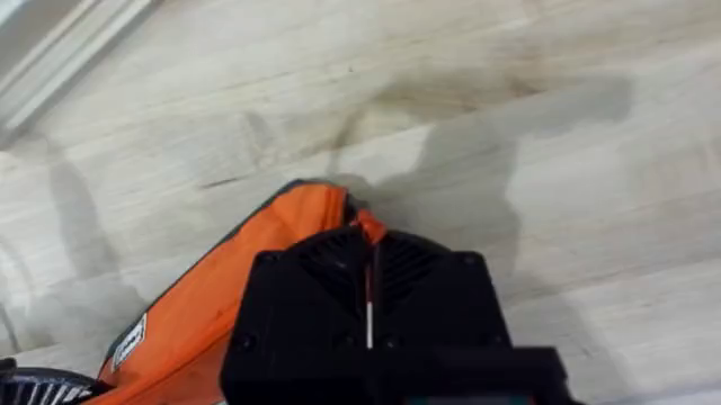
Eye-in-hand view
Input: How much distance separates the camera from the surface at x=701, y=366? Roughly is fine.
Output: 0.28 m
Input: How far from the camera would you say the surface at x=526, y=210 is? Roughly is fine.
Output: 0.28 m
Input: How far from the camera would you say the surface at x=641, y=159 is? Roughly is fine.
Output: 0.27 m
Input: From where this photo was taken, how far away is the surface at x=598, y=270? Roughly is fine.
Output: 0.28 m
Input: So how far is the surface at x=641, y=159 from the surface at x=701, y=366? Roughly is fine.
Output: 0.15 m
